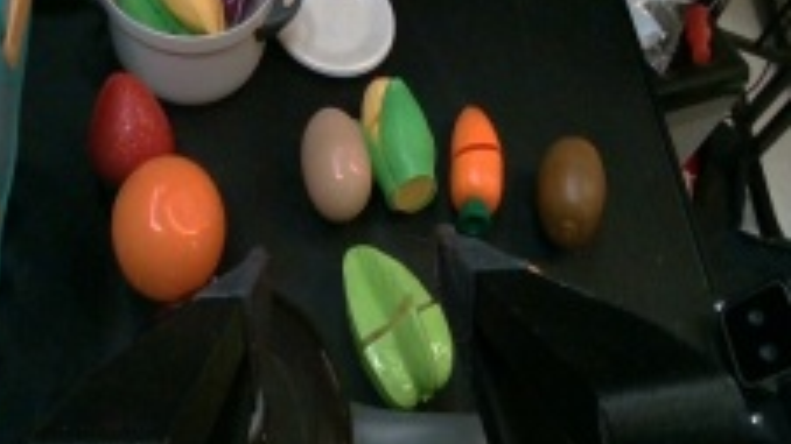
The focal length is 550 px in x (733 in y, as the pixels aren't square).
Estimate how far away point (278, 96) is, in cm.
39.8
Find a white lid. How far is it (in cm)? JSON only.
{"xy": [334, 22], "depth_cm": 43.6}
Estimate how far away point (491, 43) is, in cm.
46.9
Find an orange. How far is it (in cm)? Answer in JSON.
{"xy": [166, 225], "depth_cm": 28.4}
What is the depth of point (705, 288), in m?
0.396
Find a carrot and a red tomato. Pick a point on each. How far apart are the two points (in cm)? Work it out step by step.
Carrot: pixel (477, 162), depth: about 36.8 cm
Red tomato: pixel (124, 124), depth: about 31.6 cm
Gap in the image plane: about 21.7 cm
Depth gap = 36.8 - 31.6 = 5.2 cm
Total distance = sqrt(gap in the image plane^2 + depth gap^2) = sqrt(21.7^2 + 5.2^2) = 22.3 cm
